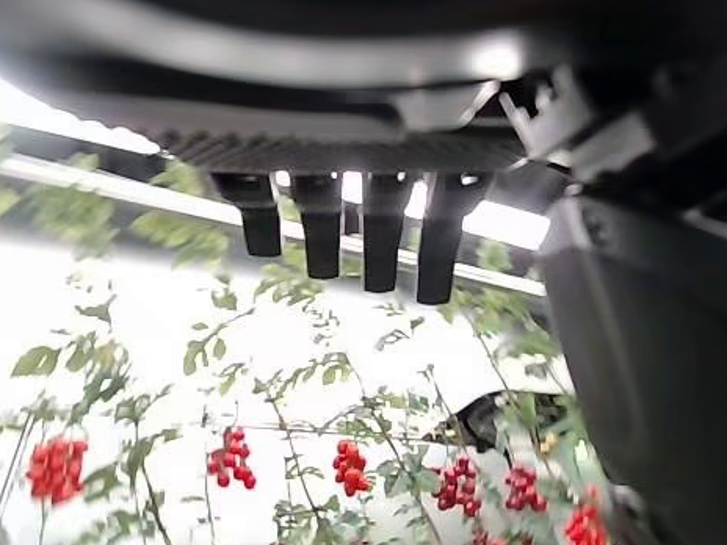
**Give the depth of the point at x=227, y=157 relative to the camera.**
From the lens, the point at x=227, y=157 is about 8.3 cm away.

**Give me the depth of the point at x=260, y=97.**
From where the picture was taken, the point at x=260, y=97 is about 6.5 cm away.

**Compute the depth of the point at x=663, y=276 in camera coordinates.**
The range from the camera to the point at x=663, y=276 is 7.7 cm.

**Is the point at x=342, y=185 at less than 30 cm from the camera? Reply YES or NO.**
YES

**what is distance between the point at x=663, y=276 and the point at x=602, y=439**
Measured in 3D, the distance from the point at x=663, y=276 to the point at x=602, y=439 is 6.1 cm.

**Where along the depth axis is the point at x=379, y=69, counting from the camera?**
From the lens, the point at x=379, y=69 is about 5.9 cm away.

**Need depth of the point at x=602, y=439 from the camera.**
The range from the camera to the point at x=602, y=439 is 12.0 cm.

**How far is the point at x=22, y=16 from me, looking through this camera?**
The photo places the point at x=22, y=16 at a depth of 4.3 cm.

